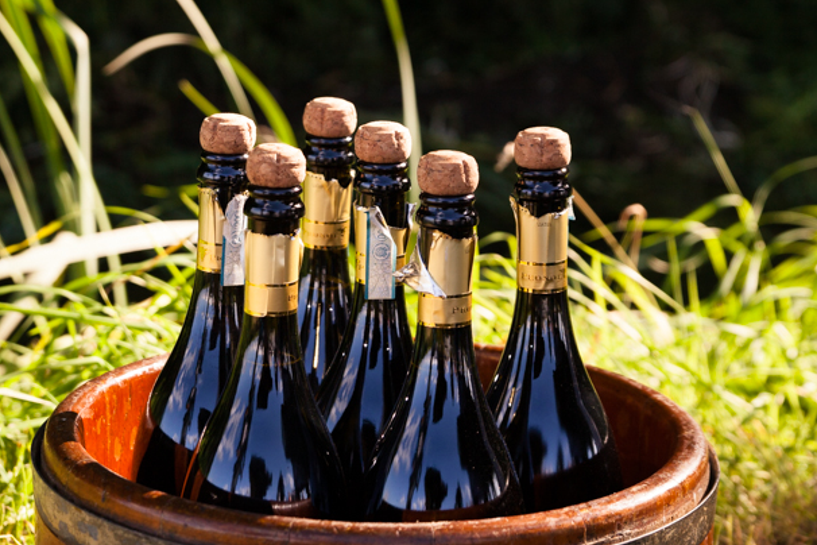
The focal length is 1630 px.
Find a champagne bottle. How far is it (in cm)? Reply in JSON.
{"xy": [374, 306], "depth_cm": 101.5}
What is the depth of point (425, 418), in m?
0.935
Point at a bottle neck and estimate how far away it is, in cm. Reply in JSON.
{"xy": [446, 258], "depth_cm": 87.3}
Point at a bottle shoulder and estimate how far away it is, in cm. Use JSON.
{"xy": [442, 439], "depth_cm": 93.2}
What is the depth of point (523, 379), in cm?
103.0
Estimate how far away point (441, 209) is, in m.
0.865
